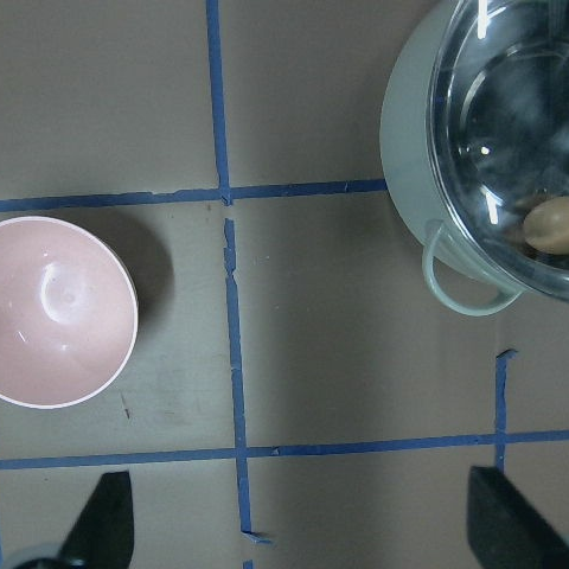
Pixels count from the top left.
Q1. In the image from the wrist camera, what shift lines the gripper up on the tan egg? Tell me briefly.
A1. The move is 19 cm right and 8 cm up.

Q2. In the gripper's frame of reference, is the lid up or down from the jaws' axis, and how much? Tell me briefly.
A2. Looks like 12 cm up.

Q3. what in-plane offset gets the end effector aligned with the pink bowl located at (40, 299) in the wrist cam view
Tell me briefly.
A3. It needs 20 cm left and 1 cm up.

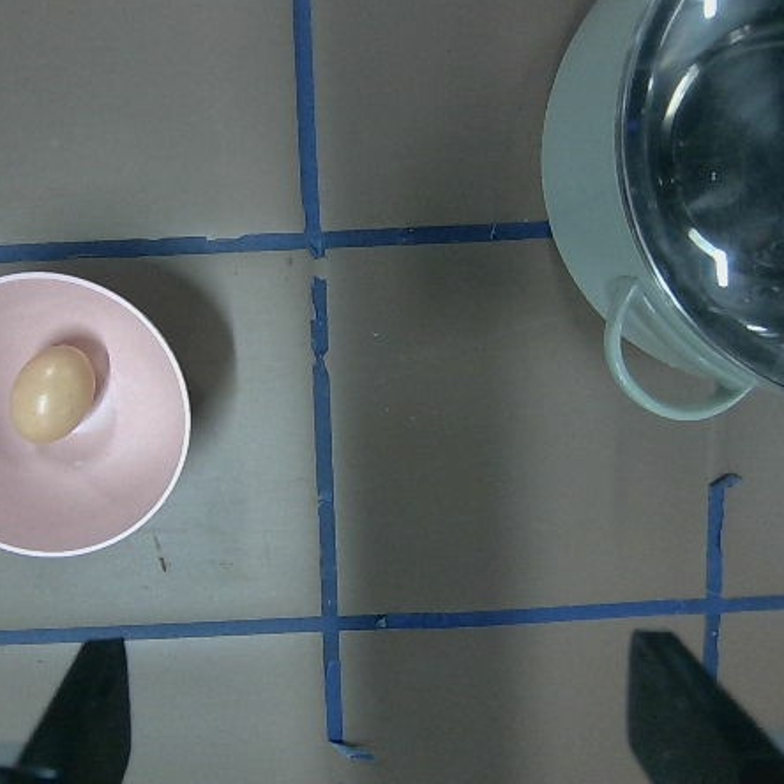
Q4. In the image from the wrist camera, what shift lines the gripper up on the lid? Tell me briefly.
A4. The move is 21 cm right and 17 cm up.

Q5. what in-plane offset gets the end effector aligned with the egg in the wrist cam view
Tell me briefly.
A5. It needs 15 cm left and 1 cm up.

